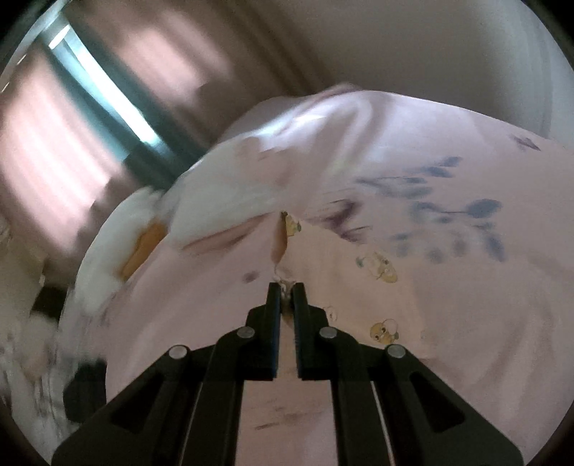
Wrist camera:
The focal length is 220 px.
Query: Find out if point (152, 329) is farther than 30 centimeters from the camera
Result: Yes
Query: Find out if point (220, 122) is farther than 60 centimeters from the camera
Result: Yes
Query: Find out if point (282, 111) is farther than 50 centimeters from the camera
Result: Yes
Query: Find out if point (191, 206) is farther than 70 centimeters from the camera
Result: No
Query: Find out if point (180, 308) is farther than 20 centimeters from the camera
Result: Yes
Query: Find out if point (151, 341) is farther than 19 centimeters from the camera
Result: Yes
